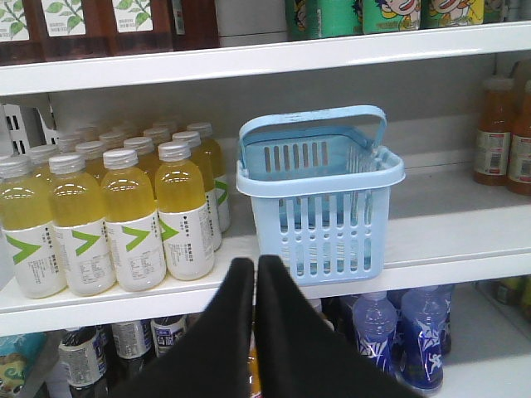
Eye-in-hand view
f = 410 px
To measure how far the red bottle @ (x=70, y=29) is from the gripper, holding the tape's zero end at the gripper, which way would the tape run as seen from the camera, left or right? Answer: left
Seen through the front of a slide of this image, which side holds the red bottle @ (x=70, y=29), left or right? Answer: left
